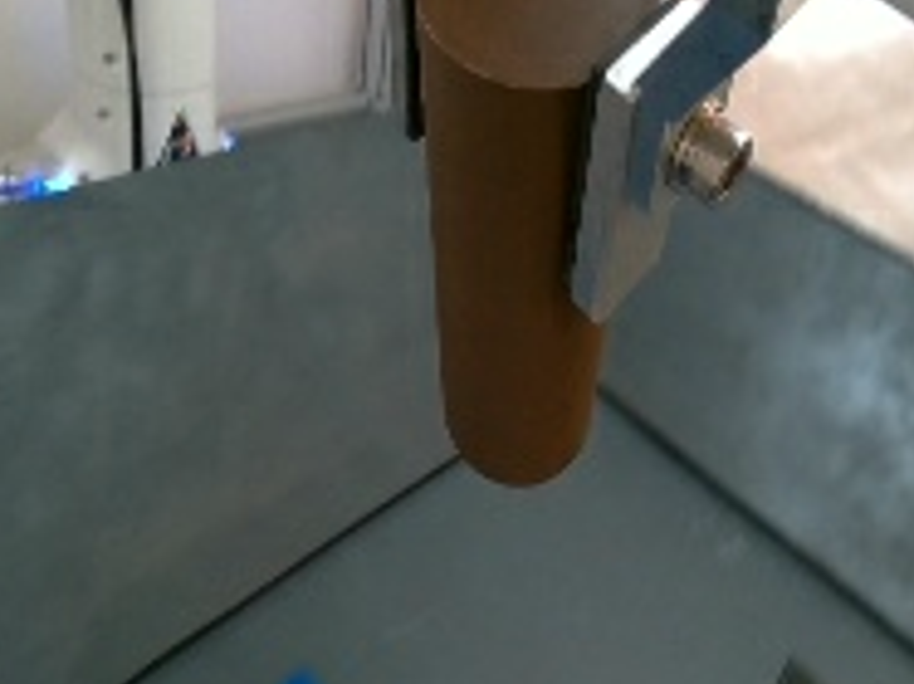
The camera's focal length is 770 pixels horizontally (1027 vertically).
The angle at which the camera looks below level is 32°.
